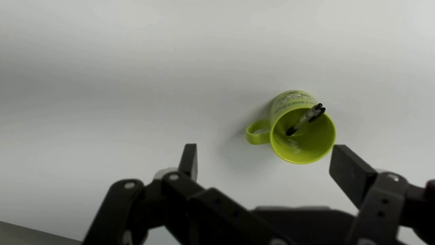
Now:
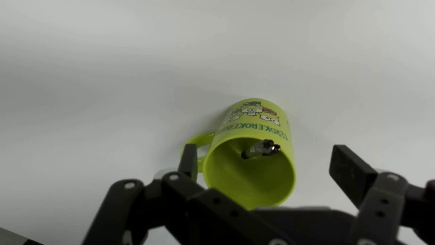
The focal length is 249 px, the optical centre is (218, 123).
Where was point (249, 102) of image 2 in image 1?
[289, 92]
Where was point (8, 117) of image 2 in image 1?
[95, 135]
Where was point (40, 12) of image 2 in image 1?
[129, 50]
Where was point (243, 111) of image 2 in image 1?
[288, 97]
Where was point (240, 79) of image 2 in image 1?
[279, 77]
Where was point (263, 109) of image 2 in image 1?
[301, 94]
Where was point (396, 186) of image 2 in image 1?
on the gripper
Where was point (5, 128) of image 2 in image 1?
[90, 145]
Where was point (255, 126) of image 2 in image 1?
[302, 102]
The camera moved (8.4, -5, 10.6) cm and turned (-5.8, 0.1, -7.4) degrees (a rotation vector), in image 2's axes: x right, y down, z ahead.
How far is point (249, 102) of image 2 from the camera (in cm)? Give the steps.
Same point in image 1: (289, 92)
Lens distortion: small
Corrected for the turn = (289, 92) rotated by (5.8, -0.1, 7.4) degrees = (295, 76)
Disparity in x = 295 - 249 = 46 px
Pixels from centre = 295 - 218 = 77 px
Depth = (focal length * move right - pixels from centre * move ahead) / disparity = (249 * 8.4 - 77 * 10.6) / 46 = (2091.6 - 816.2) / 46 = 1275.4 / 46 = 27.7 cm
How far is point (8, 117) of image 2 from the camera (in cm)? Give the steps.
Same point in image 1: (95, 135)
Lens distortion: small
Corrected for the turn = (95, 135) rotated by (5.8, -0.1, 7.4) degrees = (95, 94)
Disparity in x = 95 - 8 = 87 px
Pixels from centre = 95 - 218 = -123 px
Depth = (focal length * move right - pixels from centre * move ahead) / disparity = (249 * 8.4 - (-123) * 10.6) / 87 = (2091.6 - (-1303.8)) / 87 = 3395.4 / 87 = 39.0 cm
